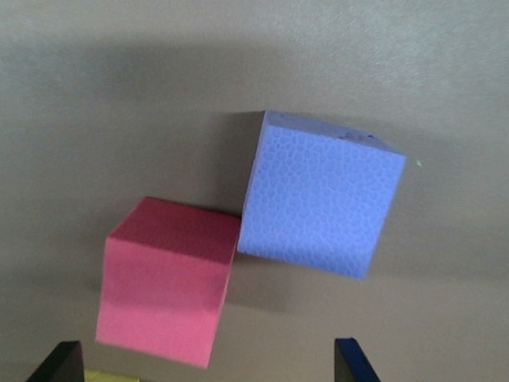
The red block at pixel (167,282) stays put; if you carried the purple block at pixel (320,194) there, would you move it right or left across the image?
left
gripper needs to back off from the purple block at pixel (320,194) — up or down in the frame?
down
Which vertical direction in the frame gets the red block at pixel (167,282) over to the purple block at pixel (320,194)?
up
